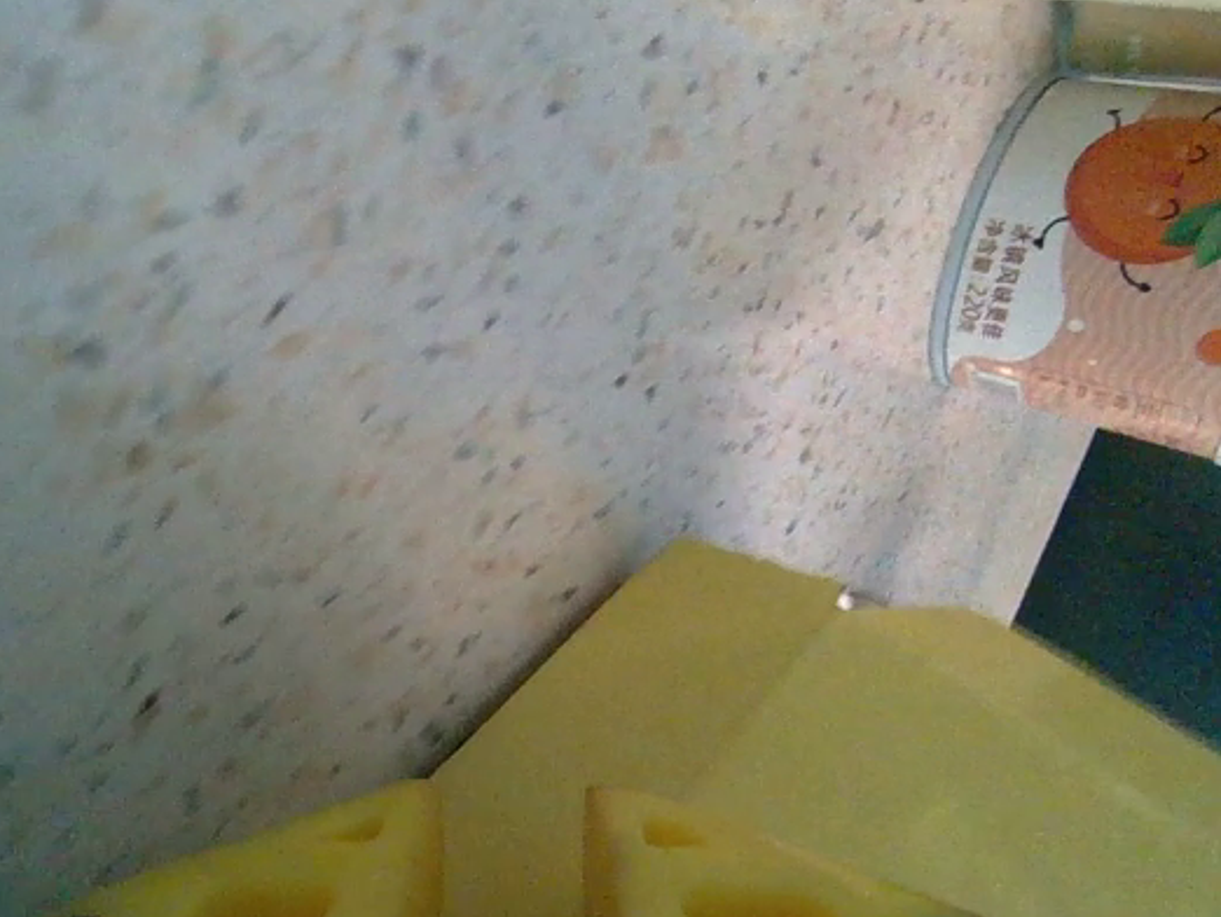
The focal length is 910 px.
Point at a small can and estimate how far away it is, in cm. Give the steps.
Pixel: (1095, 270)
Edge pixels: (1088, 420), (1113, 81)
Size in the image = √((1113 − 1088)² + (420 − 81)²) = 340 px
Actual size ≈ 7.1 cm
Depth = focal length × actual size ÷ size in the image = 910 × 7.1 ÷ 340 = 19.0 cm
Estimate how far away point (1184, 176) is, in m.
0.174
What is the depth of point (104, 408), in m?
0.070
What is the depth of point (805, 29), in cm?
12.4
